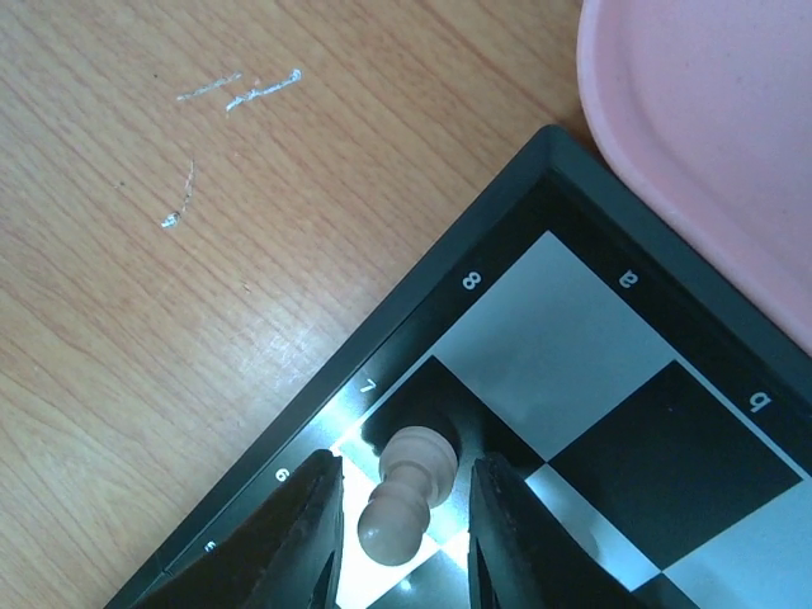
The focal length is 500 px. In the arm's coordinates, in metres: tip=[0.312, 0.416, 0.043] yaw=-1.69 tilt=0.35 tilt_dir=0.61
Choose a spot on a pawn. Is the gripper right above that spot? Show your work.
Pawn: at (419, 463)
Where the gripper would land: (412, 479)
Error right in the picture ≈ 0.002 m
Error up in the picture ≈ 0.003 m
Picture right, in the arm's axes = (cos(yaw), sin(yaw)) = (cos(-1.69), sin(-1.69)) = (-0.119, -0.993)
Picture up, in the arm's axes = (-sin(yaw), cos(yaw)) = (0.993, -0.119)
Move = error right × picture right + error up × picture up = 0.002 × (-0.119, -0.993) + 0.003 × (0.993, -0.119) = (0.003, -0.002) m
New position = tip + move = (0.312, 0.416) + (0.003, -0.002) = (0.315, 0.414) m
Distance to move = √(0.003² + (-0.002)²) = 0.004 m
Lined up (within 0.02 m)? 0.004 < 0.02, so yes
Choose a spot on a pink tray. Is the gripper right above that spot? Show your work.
Pink tray: at (694, 85)
Where the gripper would land: (412, 479)
Error right in the picture ≈ 0.049 m
Error up in the picture ≈ 0.074 m
Picture right, in the arm's axes = (cos(yaw), sin(yaw)) = (cos(-1.69), sin(-1.69)) = (-0.119, -0.993)
Picture up, in the arm's axes = (-sin(yaw), cos(yaw)) = (0.993, -0.119)
Move = error right × picture right + error up × picture up = 0.049 × (-0.119, -0.993) + 0.074 × (0.993, -0.119) = (0.068, -0.057) m
New position = tip + move = (0.312, 0.416) + (0.068, -0.057) = (0.380, 0.359) m
Distance to move = √(0.068² + (-0.057)²) = 0.089 m
Lined up (within 0.02 m)? 0.089 ≥ 0.02, so no
